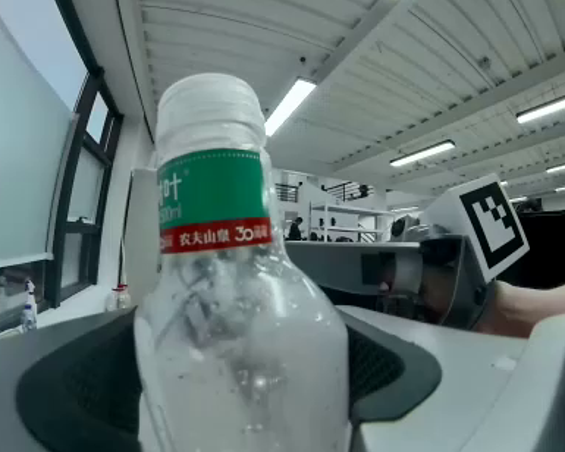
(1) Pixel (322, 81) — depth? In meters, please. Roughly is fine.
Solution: around 2.1 m
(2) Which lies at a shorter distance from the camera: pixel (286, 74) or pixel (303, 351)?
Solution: pixel (303, 351)
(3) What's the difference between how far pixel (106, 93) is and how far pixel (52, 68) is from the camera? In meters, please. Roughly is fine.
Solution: around 0.9 m
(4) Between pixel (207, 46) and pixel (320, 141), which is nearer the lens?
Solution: pixel (207, 46)
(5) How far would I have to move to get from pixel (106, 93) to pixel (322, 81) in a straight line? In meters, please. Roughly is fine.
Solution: around 2.4 m
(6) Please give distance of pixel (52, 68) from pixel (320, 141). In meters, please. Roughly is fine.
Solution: around 3.9 m
